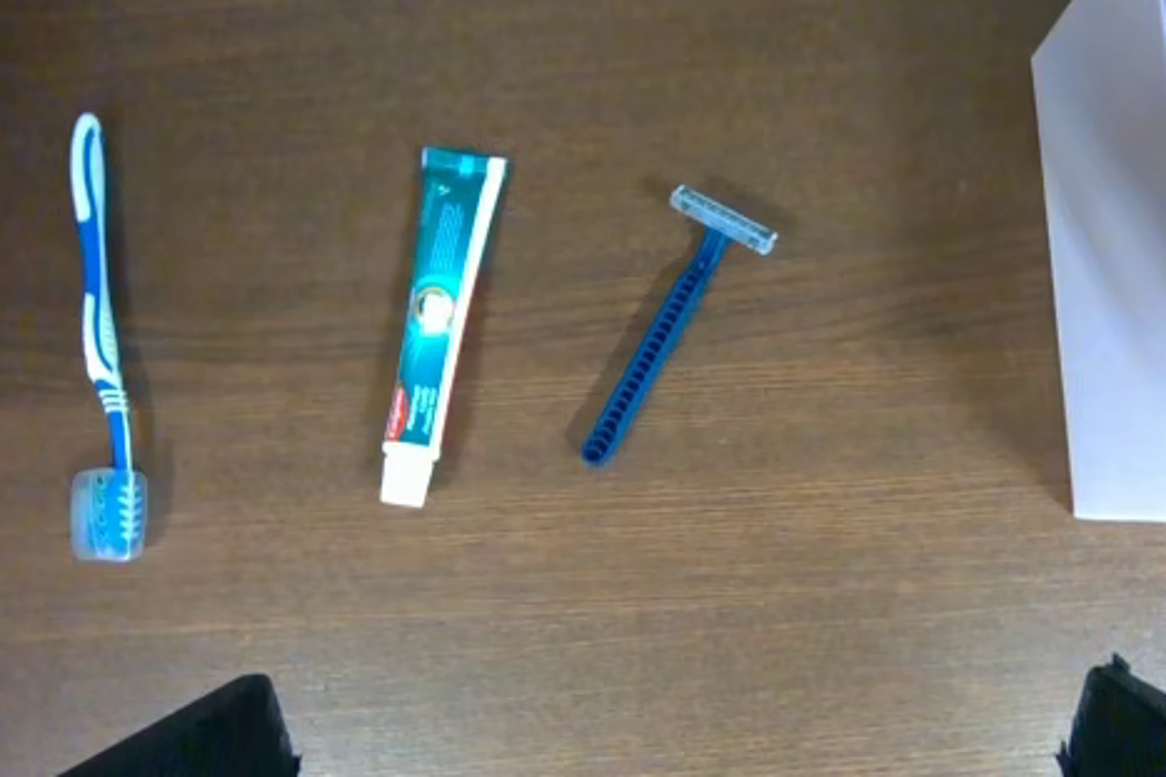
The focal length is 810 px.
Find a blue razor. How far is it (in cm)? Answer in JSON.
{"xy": [665, 328], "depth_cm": 32.3}
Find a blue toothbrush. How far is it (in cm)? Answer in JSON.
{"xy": [103, 328], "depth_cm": 32.9}
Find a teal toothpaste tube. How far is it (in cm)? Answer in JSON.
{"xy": [440, 316], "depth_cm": 31.4}
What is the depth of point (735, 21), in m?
0.342
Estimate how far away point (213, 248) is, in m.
0.341
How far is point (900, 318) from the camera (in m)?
0.324
